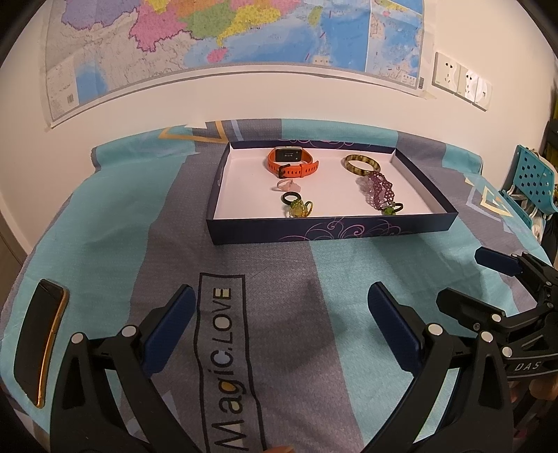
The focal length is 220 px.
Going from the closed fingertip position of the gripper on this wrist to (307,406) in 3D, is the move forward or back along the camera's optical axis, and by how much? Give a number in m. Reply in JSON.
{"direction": "back", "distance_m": 0.031}

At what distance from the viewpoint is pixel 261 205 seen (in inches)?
9.58

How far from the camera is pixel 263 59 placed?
0.296 metres

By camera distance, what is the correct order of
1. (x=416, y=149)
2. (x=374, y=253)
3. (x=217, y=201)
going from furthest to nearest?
(x=416, y=149) > (x=217, y=201) > (x=374, y=253)

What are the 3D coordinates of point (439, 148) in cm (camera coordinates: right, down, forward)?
(39.8, -19.3, 40.5)

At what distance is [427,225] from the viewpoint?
21.1 cm

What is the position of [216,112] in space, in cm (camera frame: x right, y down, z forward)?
(-12.1, -21.3, 35.3)

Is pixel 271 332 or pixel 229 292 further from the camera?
pixel 229 292

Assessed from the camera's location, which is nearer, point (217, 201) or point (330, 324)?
point (330, 324)

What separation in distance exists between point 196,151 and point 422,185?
40.6cm

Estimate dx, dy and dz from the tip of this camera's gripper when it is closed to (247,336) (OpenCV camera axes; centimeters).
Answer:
(-2.3, 4.6, 0.7)

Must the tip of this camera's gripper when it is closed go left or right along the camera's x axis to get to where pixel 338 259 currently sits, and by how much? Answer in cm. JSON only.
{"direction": "right", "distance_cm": 5.4}

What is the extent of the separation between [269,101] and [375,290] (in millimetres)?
372

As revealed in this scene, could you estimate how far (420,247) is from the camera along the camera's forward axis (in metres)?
0.204

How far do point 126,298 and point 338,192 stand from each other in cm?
26.8

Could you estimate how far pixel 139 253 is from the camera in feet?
0.603

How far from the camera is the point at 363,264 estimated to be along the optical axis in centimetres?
18.9

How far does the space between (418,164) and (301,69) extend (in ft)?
0.953

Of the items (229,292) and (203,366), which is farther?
(229,292)

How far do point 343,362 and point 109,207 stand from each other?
0.333m

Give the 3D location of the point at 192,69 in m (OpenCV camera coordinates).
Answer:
(-0.160, -0.283, 0.289)

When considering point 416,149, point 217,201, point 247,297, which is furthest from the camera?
point 416,149

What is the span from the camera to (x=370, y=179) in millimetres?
265

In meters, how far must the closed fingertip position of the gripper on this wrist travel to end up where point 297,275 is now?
0.053

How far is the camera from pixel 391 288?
16.9 centimetres

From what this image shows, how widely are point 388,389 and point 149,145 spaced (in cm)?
50.3

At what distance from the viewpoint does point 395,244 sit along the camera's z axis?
0.208 metres
